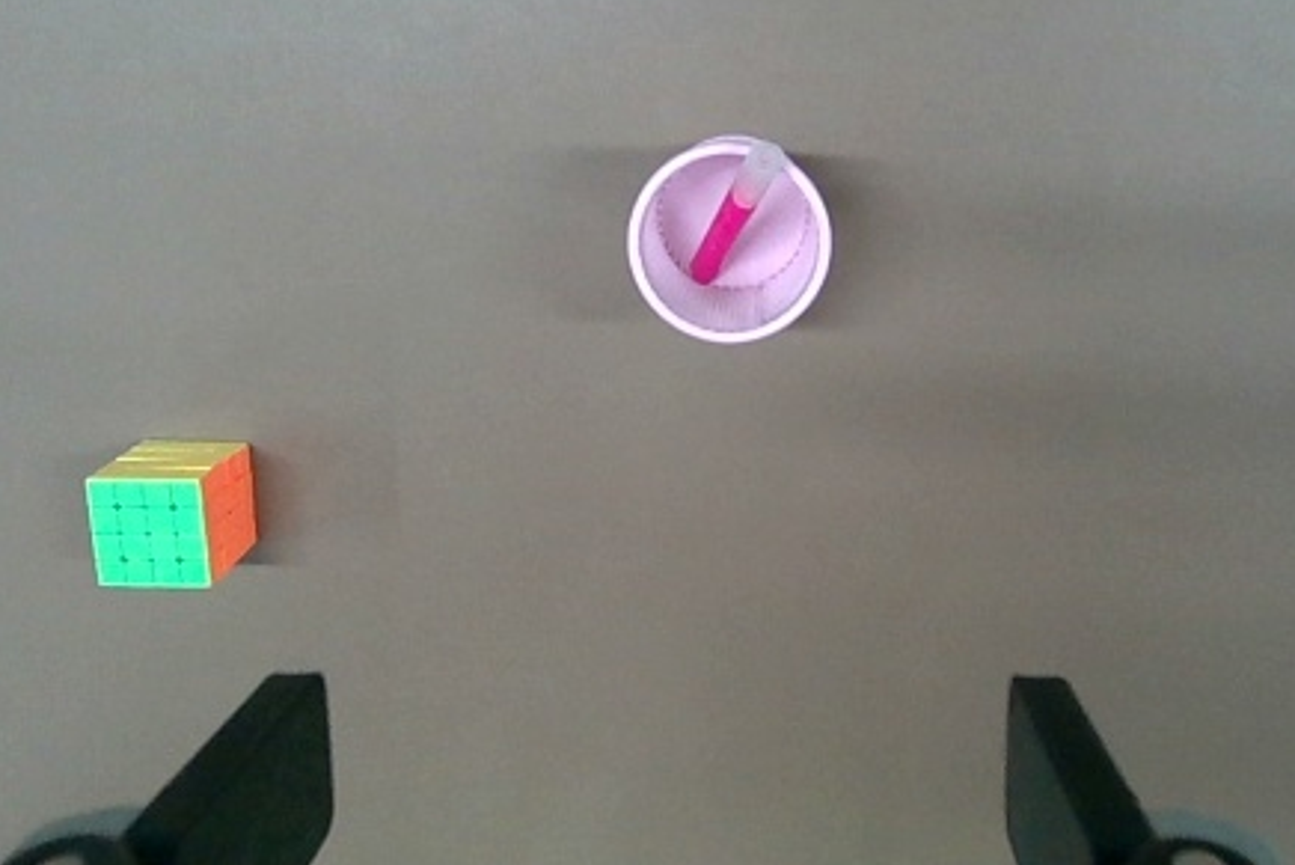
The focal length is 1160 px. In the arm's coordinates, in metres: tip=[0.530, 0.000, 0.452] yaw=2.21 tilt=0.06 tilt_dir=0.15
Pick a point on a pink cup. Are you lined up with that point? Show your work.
Pink cup: at (794, 283)
Where the gripper would land: (744, 329)
Offset right in the image: about 0.023 m
Offset up in the image: about 0.018 m
Image right, in the arm's axes = (cos(yaw), sin(yaw)) = (cos(2.21), sin(2.21)) = (-0.597, 0.803)
Image up, in the arm's axes = (-sin(yaw), cos(yaw)) = (-0.803, -0.597)
Move = offset right * image right + offset up * image up = 0.023 * (-0.597, 0.803) + 0.018 * (-0.803, -0.597) = (-0.028, 0.008) m
Target = tip + move = (0.530, 0.000) + (-0.028, 0.008) = (0.502, 0.008) m
Distance to move = sqrt((-0.028)^2 + 0.008^2) = 0.029 m
Lined up (within 0.02 m)? 0.029 >= 0.02, so no
